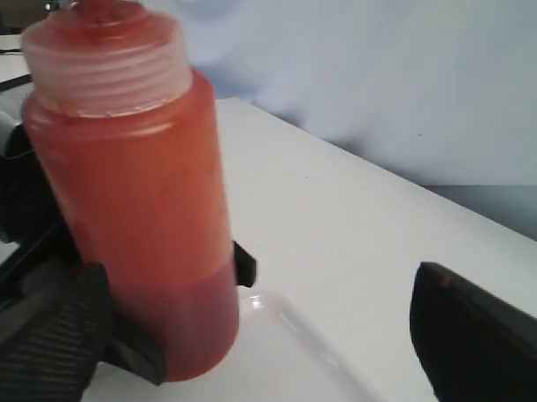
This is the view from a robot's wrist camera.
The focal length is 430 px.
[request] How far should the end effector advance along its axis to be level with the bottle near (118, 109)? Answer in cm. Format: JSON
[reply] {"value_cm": 3.8}
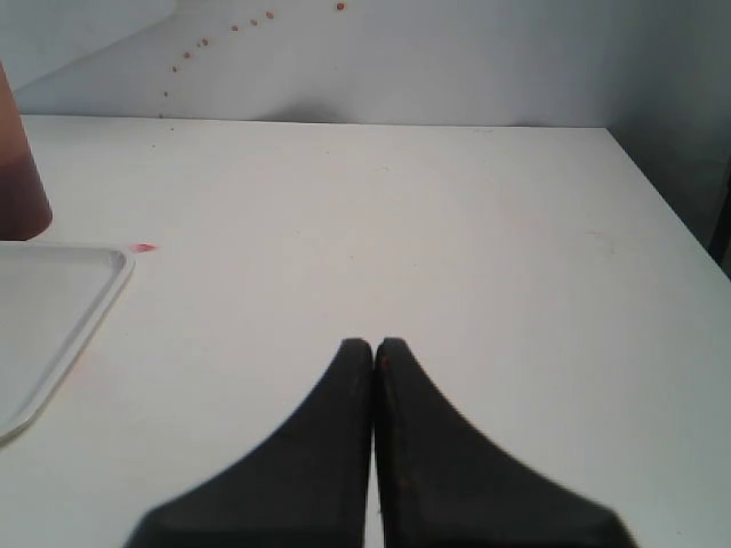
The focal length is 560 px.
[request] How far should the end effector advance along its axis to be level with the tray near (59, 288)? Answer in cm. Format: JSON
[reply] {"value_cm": 28.9}
